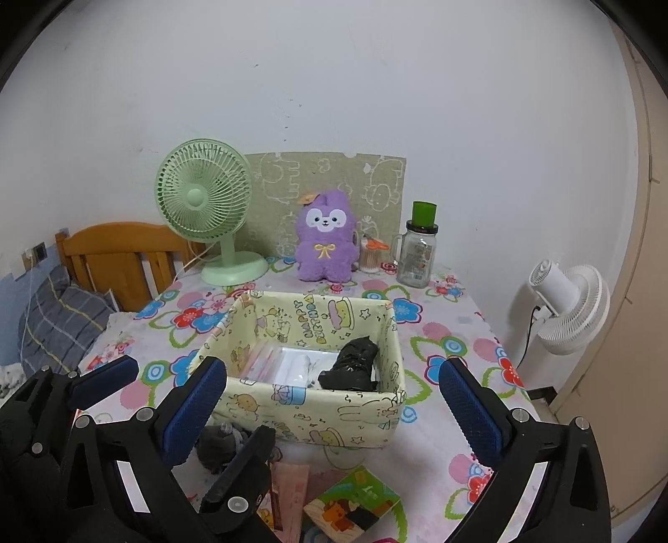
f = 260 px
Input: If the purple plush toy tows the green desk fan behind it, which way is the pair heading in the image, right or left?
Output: right
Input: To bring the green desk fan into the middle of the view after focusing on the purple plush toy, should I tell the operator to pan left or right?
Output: left
